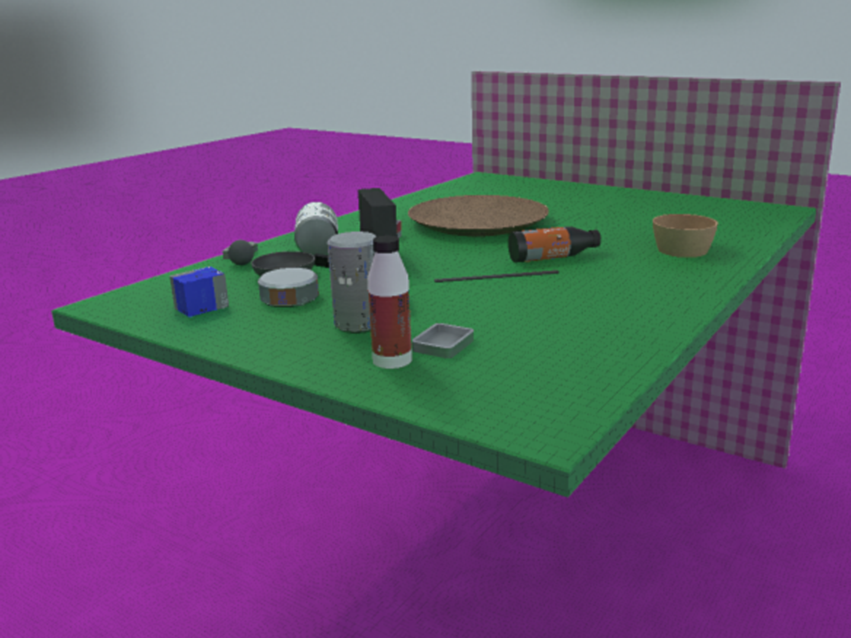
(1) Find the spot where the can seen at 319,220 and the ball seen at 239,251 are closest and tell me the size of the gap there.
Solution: Approximately 6.9 centimetres.
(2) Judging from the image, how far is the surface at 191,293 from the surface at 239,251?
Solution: Approximately 21.5 centimetres.
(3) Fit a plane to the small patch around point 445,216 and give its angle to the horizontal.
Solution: Approximately 2°.
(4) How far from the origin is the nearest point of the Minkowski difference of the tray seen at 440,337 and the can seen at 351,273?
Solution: Approximately 7.5 centimetres.
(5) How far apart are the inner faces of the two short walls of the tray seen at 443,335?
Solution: Approximately 6.1 centimetres.
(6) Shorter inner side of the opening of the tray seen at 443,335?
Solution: Approximately 4.9 centimetres.
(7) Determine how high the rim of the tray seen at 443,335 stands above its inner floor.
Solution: Approximately 1.0 centimetres.
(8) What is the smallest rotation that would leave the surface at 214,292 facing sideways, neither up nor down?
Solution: Approximately 0°.
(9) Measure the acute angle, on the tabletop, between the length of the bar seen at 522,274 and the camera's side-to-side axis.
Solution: Approximately 7°.
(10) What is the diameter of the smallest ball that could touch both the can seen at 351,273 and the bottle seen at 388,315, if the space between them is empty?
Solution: Approximately 7.1 centimetres.
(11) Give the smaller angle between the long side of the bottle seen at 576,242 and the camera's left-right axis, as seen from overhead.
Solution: Approximately 15°.
